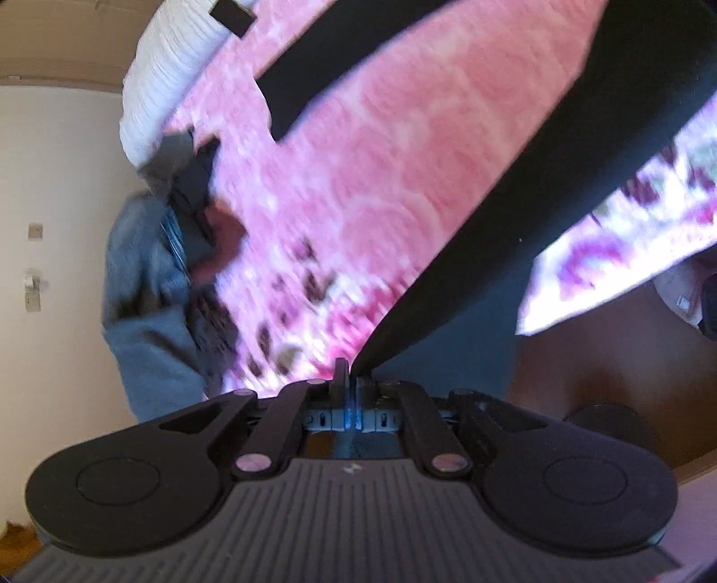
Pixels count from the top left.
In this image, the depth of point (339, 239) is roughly 43.4 centimetres.
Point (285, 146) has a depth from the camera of 50.1 centimetres.
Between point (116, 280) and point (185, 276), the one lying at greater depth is point (185, 276).
